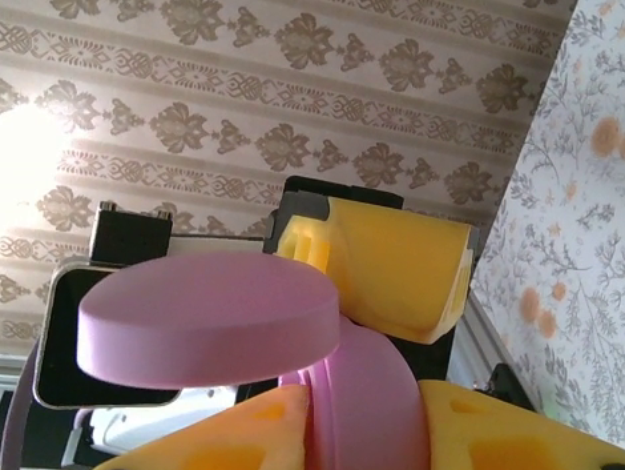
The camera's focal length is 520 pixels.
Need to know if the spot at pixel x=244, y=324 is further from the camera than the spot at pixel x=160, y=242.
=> No
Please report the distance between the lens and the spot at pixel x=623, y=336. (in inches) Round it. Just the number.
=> 17
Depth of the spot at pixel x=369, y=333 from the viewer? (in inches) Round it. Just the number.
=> 4
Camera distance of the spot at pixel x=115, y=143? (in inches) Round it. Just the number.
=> 27
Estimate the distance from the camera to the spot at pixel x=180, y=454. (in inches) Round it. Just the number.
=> 3
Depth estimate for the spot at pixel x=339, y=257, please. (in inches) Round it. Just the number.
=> 5
